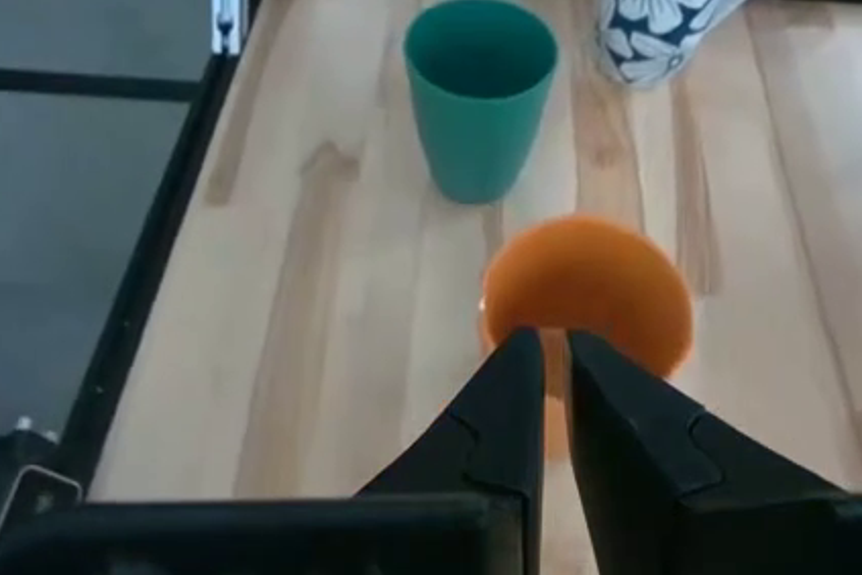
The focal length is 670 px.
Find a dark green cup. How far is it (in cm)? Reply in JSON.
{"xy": [477, 43], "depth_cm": 36.7}
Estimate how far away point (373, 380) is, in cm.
34.0
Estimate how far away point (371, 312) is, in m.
0.360
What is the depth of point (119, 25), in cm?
154.9
